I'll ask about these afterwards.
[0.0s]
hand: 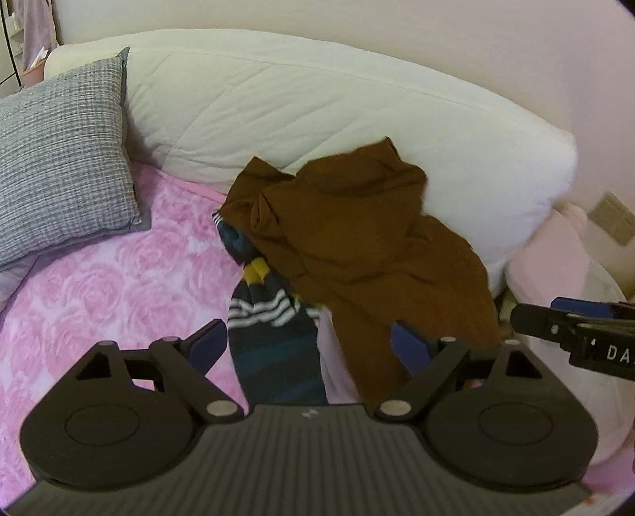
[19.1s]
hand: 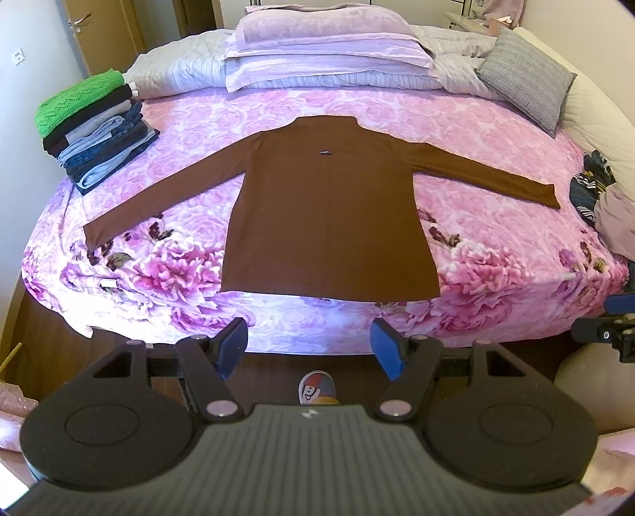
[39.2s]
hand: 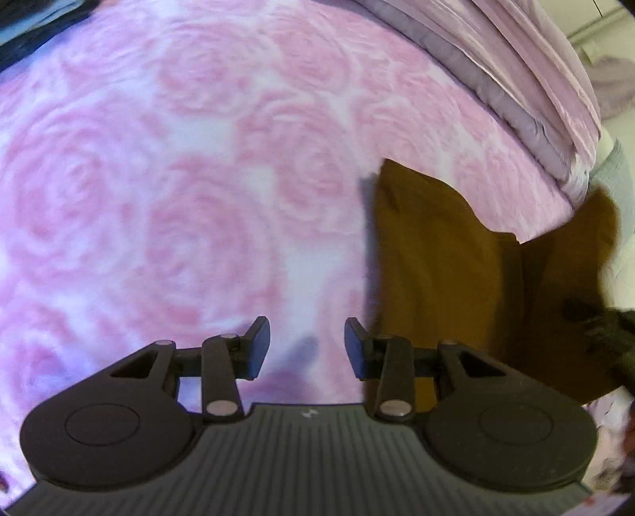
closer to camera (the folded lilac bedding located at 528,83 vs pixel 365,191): pixel 365,191
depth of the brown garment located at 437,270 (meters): 0.245
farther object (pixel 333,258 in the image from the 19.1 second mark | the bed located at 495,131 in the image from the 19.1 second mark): bed located at 495,131 in the image from the 19.1 second mark
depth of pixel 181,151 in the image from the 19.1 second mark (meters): 0.801
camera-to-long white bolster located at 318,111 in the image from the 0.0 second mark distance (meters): 0.381
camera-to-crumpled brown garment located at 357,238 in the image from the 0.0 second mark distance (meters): 0.358
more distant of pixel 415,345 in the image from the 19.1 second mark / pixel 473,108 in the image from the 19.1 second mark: pixel 473,108 in the image from the 19.1 second mark
